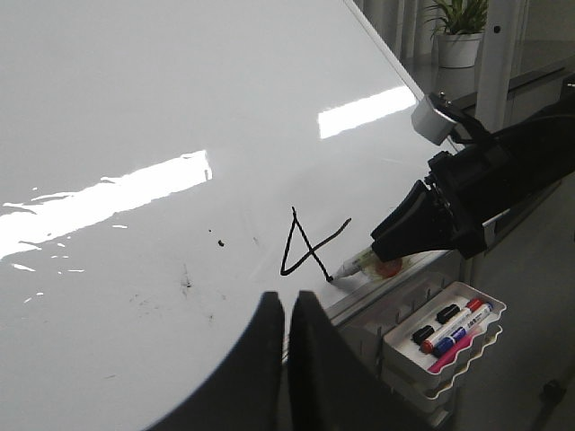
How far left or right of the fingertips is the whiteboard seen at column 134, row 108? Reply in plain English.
The arm's lateral step to align the jaws with the whiteboard seen at column 134, row 108 is 0.149 m to the left.
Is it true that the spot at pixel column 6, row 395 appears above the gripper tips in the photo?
No.
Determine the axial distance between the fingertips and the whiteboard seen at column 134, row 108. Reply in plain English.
The axial distance from the jaws to the whiteboard seen at column 134, row 108 is 0.355 m.
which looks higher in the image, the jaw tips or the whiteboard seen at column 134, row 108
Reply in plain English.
The whiteboard seen at column 134, row 108 is higher in the image.
